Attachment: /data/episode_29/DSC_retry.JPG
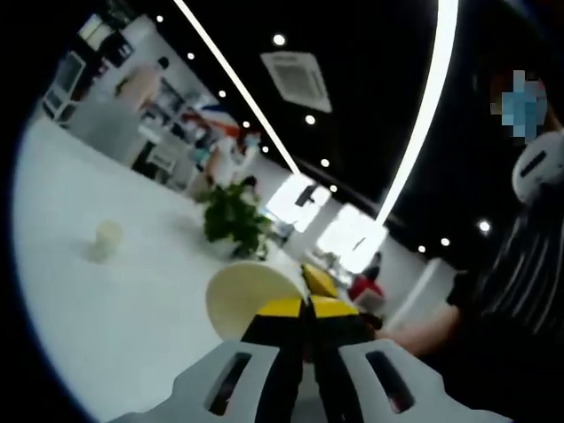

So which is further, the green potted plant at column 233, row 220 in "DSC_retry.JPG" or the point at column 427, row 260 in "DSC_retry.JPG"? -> The point at column 427, row 260 in "DSC_retry.JPG".
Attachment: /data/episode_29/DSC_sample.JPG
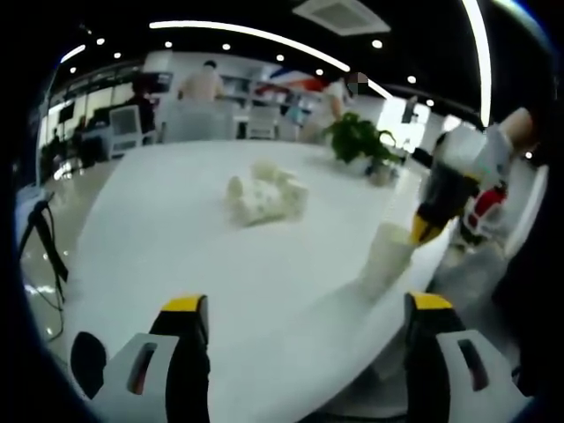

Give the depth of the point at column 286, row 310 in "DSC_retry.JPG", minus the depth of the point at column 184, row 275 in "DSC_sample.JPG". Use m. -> -0.14m.
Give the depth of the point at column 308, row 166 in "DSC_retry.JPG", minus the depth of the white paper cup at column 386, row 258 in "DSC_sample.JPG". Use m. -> 5.03m.
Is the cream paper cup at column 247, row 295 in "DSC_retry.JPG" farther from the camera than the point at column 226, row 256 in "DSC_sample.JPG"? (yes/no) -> No.
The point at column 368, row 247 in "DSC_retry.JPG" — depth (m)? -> Approx. 4.63m.
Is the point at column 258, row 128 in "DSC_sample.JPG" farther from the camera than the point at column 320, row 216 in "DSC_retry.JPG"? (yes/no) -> No.
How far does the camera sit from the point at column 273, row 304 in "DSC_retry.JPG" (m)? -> Approx. 0.10m.
